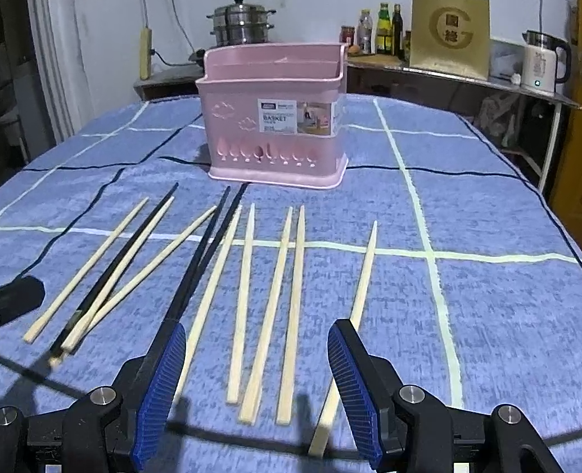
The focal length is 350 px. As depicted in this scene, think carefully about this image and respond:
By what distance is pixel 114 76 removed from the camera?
116.6 cm

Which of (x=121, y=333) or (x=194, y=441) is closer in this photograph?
(x=194, y=441)

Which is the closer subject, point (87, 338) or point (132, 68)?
point (87, 338)

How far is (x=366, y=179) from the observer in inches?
14.01

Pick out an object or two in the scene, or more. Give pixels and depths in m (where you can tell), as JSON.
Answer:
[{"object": "steel pot", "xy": [240, 21], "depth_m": 1.225}, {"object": "white kettle", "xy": [544, 61]}]

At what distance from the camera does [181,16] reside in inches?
57.82

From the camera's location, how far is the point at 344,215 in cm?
29.7

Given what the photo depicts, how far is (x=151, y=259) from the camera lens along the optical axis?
25.7cm

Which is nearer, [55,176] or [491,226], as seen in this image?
[491,226]

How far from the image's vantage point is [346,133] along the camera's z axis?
0.49 meters

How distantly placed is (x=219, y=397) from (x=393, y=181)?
0.27 m

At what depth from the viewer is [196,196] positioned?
1.102ft

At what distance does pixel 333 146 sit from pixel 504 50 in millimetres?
1347

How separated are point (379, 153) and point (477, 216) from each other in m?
0.17

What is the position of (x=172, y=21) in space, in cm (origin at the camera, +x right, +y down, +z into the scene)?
(-55.9, -107.5, 140.6)

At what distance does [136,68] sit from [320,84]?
133.7 cm

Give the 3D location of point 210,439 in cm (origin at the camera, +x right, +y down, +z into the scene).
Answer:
(-3.6, 9.7, 14.2)

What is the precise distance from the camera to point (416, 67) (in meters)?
1.10
